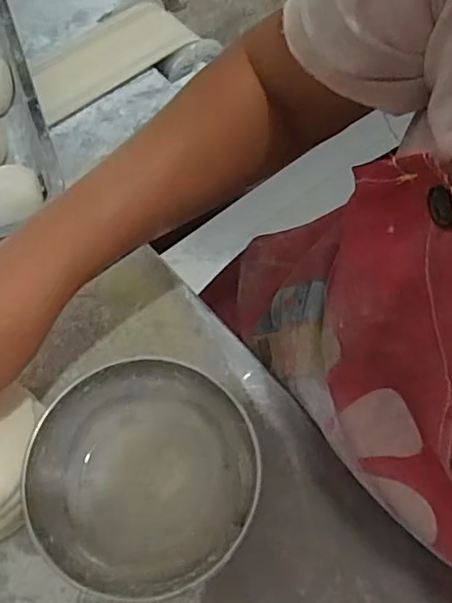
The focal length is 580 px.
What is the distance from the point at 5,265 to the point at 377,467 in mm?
247

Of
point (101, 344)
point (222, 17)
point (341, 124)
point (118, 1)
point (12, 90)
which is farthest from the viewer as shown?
point (222, 17)

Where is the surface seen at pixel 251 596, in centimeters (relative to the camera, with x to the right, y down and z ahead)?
(1.7, 19.6, 39.7)

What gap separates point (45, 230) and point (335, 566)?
296 mm

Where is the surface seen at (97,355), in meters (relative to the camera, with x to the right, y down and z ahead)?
(-0.102, 0.042, 0.463)

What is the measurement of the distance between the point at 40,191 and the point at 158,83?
0.195m

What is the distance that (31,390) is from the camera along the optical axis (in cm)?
44.1

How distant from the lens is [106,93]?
0.579m

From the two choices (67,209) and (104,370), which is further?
(104,370)

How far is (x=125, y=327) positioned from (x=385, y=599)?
0.886 ft

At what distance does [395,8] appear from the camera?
0.250 meters

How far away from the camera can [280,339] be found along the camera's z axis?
0.475 metres

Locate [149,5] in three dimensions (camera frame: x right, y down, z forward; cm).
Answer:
(-8.9, -34.2, 64.5)

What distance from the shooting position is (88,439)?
398 millimetres

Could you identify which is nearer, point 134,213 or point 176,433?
point 134,213

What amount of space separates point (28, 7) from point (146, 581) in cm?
60.6

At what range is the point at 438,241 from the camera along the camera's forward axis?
256 mm

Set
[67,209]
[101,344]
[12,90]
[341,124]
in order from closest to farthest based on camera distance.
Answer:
[67,209] < [341,124] < [101,344] < [12,90]

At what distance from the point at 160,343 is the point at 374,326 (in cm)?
21.2

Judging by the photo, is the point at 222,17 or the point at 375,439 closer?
the point at 375,439

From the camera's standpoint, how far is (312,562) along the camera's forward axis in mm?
409

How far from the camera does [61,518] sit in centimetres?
37.0

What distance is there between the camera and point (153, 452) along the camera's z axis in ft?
1.321
